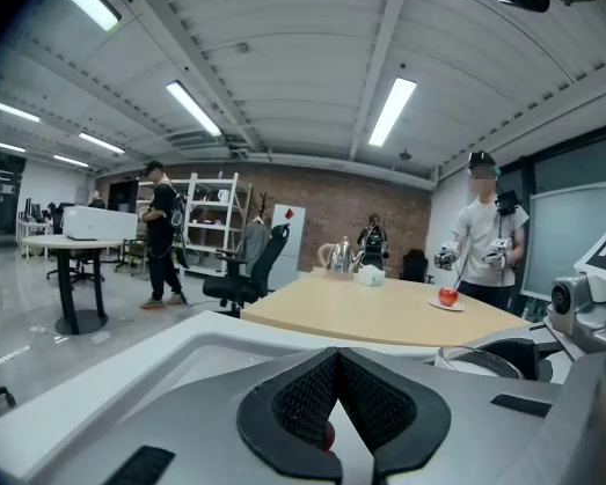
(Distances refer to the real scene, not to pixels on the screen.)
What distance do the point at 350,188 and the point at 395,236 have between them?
53.47 inches

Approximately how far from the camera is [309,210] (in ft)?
11.53

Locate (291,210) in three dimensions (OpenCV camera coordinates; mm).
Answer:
(-196, -540, 2942)

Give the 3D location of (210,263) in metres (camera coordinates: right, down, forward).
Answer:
(-1.911, 0.395, 3.486)

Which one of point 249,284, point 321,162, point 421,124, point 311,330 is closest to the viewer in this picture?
point 311,330

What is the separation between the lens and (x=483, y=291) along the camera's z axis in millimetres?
720

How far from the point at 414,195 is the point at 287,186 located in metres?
2.65

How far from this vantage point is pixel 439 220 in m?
2.76

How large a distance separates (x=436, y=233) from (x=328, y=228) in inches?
84.88

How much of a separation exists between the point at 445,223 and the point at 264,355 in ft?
11.70

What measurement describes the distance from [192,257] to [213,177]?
1.79m

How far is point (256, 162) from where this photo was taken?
12.058 ft

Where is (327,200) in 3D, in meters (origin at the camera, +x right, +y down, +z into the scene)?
(0.473, -0.843, 3.477)

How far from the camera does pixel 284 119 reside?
8.599 ft

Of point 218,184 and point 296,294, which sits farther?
point 218,184

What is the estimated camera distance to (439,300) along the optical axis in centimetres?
54.8

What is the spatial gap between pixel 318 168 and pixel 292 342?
3.71 m

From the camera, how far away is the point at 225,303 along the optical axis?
153.8cm

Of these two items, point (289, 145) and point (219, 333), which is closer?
point (219, 333)

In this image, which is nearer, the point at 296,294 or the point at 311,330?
the point at 311,330

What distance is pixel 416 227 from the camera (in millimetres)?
3181

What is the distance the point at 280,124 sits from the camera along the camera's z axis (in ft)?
9.07

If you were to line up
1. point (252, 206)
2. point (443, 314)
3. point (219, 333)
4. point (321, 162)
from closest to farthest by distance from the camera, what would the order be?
point (219, 333)
point (443, 314)
point (321, 162)
point (252, 206)
